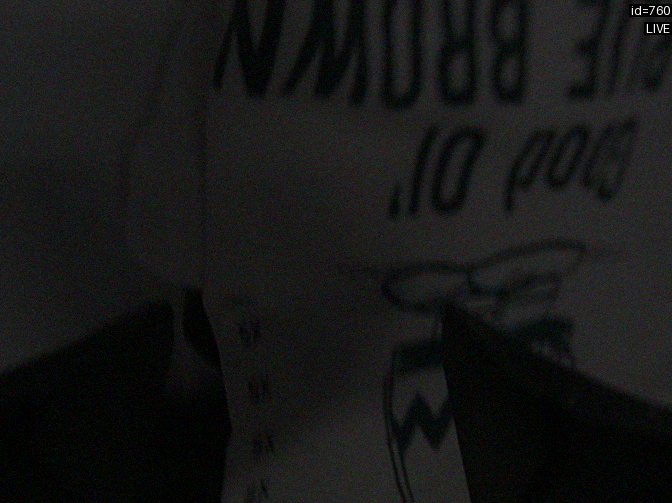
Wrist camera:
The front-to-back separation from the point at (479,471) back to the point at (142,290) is 63 mm.
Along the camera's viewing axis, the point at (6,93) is 140 mm out.
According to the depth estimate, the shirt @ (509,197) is 188 mm from the camera.
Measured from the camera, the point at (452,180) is 177 mm away.
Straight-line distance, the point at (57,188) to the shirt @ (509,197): 148 mm.
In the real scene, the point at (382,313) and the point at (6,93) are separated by 131 mm, point to point.
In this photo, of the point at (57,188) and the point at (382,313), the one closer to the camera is the point at (57,188).
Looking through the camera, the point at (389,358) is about 191 mm away.
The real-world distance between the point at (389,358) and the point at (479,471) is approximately 79 mm.
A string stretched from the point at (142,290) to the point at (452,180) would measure 110 mm.
